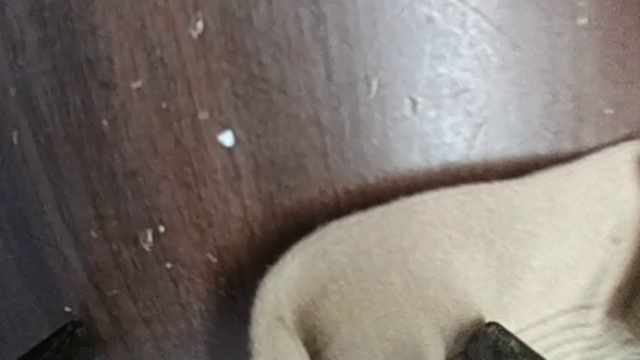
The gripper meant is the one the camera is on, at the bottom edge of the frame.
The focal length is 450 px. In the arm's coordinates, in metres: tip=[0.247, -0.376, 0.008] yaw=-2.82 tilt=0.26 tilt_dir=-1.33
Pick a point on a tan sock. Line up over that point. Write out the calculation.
Tan sock: pixel (573, 254)
Going straight down, the gripper lands at: (281, 355)
Gap right in the image ≈ 0.074 m
Gap up in the image ≈ 0.020 m
Image right, in the arm's axes = (cos(yaw), sin(yaw)) = (cos(-2.82), sin(-2.82)) = (-0.949, -0.316)
Image up, in the arm's axes = (-sin(yaw), cos(yaw)) = (0.316, -0.949)
Move = gap right × image right + gap up × image up = 0.074 × (-0.949, -0.316) + 0.020 × (0.316, -0.949) = (-0.064, -0.042) m
Goal = tip + move = (0.247, -0.376) + (-0.064, -0.042) = (0.183, -0.418) m
Length of the move = √((-0.064)² + (-0.042)²) = 0.077 m
Lined up already (within 0.02 m)? 0.077 ≥ 0.02, so no
